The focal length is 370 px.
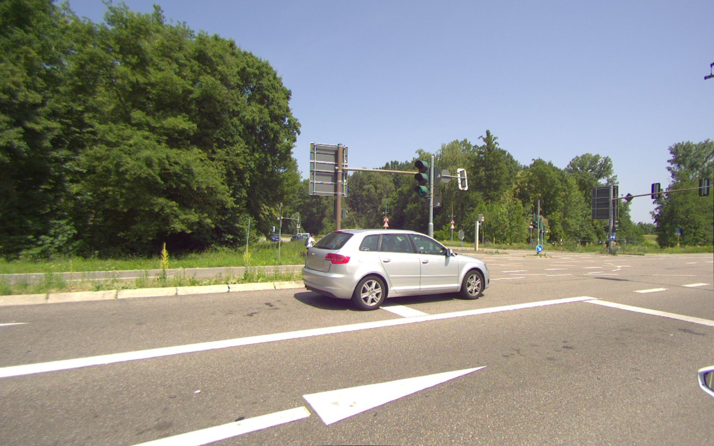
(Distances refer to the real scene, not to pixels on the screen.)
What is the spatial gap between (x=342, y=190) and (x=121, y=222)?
46.3ft

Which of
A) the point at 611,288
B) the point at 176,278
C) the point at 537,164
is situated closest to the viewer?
the point at 176,278

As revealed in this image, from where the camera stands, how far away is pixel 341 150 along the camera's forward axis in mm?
21766

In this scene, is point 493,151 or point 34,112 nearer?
point 34,112

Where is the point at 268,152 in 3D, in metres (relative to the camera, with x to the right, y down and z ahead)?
(-7.40, -5.72, 29.65)

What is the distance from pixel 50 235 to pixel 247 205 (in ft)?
44.8

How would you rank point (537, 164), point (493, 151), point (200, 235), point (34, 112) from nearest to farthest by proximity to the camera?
point (34, 112) → point (200, 235) → point (493, 151) → point (537, 164)

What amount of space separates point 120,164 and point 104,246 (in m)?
6.85

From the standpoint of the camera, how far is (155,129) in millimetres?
20287

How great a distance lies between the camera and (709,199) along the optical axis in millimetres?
74013

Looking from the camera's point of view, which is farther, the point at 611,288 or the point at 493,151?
the point at 493,151

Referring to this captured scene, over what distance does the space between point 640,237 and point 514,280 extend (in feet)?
208

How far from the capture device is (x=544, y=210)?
7963 cm

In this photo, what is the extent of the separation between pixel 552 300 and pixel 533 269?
25.0 ft

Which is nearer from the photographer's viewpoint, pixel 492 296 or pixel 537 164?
pixel 492 296

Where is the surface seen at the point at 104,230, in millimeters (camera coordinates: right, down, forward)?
(-16551, 282, 23741)

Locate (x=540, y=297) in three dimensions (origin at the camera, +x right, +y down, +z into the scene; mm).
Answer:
(3820, 1462, 7737)

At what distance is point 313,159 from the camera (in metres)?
21.2

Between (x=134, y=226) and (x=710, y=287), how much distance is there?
23.8 metres

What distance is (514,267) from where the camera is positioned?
15.7 metres

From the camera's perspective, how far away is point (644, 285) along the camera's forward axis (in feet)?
33.0

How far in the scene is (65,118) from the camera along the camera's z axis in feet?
69.4

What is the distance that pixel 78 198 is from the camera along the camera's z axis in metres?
22.5
